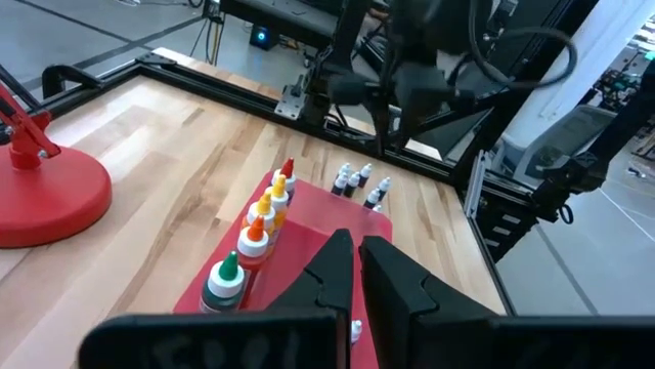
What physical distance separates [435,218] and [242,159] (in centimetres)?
37.5

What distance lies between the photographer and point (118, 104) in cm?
56.1

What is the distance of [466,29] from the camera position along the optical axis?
12.16 inches

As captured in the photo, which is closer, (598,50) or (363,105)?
(363,105)

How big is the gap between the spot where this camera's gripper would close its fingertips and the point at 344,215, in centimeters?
36.8

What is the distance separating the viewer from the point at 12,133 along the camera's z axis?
1.091 feet

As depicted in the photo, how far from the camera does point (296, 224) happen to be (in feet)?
1.59

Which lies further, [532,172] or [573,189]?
[532,172]

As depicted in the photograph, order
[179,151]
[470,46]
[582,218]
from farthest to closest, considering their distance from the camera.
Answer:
[582,218] → [179,151] → [470,46]

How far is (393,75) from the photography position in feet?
1.27

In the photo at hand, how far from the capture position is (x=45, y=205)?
336mm

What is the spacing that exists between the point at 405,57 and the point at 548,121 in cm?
413.3

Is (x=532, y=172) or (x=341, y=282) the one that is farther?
(x=532, y=172)

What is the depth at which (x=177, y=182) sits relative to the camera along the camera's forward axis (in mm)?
467

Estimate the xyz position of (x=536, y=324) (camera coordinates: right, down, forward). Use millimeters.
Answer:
(22, 15, 35)

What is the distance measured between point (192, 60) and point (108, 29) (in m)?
2.81

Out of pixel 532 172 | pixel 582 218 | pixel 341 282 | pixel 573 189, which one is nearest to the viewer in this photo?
pixel 341 282

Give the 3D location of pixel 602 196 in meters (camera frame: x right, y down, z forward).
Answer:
(3.305, 0.103, 3.984)

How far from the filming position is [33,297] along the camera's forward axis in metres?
0.29

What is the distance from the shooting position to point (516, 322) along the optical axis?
35 mm

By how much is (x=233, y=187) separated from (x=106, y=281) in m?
0.21

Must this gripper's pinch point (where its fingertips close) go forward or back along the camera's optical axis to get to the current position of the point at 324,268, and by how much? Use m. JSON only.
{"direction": "back", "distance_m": 0.034}

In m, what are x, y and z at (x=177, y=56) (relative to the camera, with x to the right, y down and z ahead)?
(-0.358, -0.306, 0.770)

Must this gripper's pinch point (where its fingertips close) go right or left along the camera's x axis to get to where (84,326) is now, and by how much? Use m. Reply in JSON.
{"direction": "left", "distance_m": 0.227}

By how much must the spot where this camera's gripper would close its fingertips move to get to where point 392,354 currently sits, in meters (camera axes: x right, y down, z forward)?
(0.003, 0.017, -0.038)

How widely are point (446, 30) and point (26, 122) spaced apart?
42.1 cm

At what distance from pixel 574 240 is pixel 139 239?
11.188 ft
